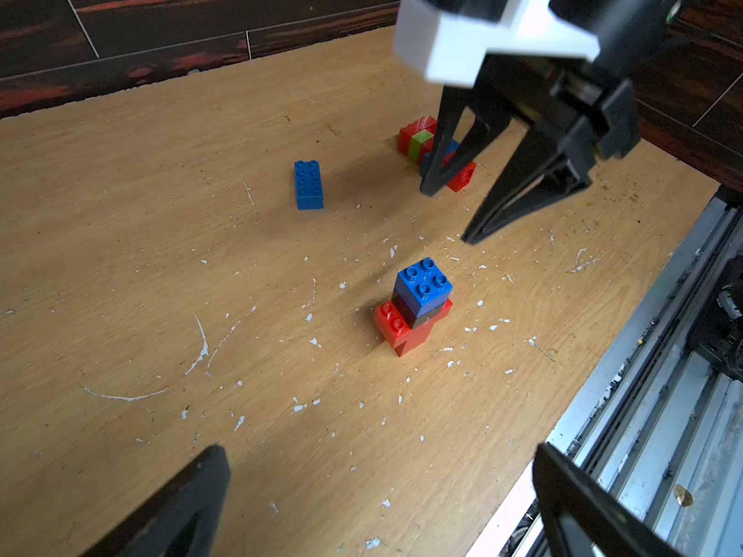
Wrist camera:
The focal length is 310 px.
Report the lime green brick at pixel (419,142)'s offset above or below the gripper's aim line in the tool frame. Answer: 52mm up.
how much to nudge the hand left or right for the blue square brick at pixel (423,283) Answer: 40mm right.
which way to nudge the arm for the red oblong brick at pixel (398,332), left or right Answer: Right.
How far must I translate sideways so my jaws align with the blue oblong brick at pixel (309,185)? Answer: 76mm left.
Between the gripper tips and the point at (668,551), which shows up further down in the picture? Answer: The point at (668,551).
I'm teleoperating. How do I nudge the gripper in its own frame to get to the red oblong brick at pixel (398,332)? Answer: 23mm right; 64mm down; 149mm forward.
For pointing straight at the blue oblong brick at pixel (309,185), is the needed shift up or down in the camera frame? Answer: Up.
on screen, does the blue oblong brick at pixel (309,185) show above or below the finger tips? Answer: Above.
